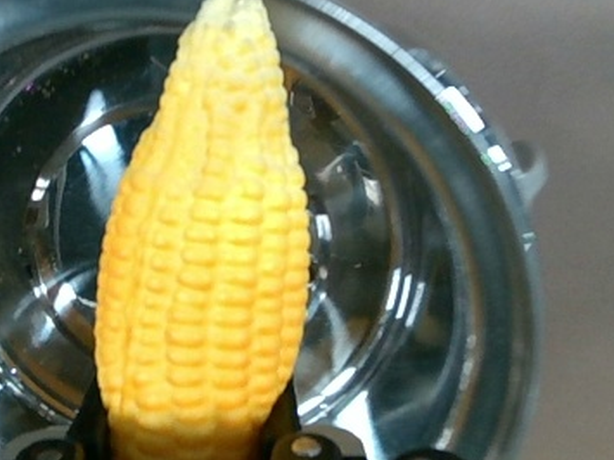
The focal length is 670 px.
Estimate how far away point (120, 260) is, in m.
0.123
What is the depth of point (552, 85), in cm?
30.9
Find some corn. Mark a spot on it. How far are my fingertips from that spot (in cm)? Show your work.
Where the fingertips would meet: at (195, 391), depth ≈ 16.4 cm
Corn: at (203, 279), depth ≈ 11.7 cm
Ahead = object depth − fingertip depth = 11.7 − 16.4 = -4.7 cm
Right of the fingertips ≈ 0.5 cm
Down from the fingertips ≈ -3.7 cm
Straight-line distance = √(ahead² + right² + down²) = √((-4.7)² + 0.5² + (-3.7)²) = 6.0 cm
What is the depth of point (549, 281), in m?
0.329
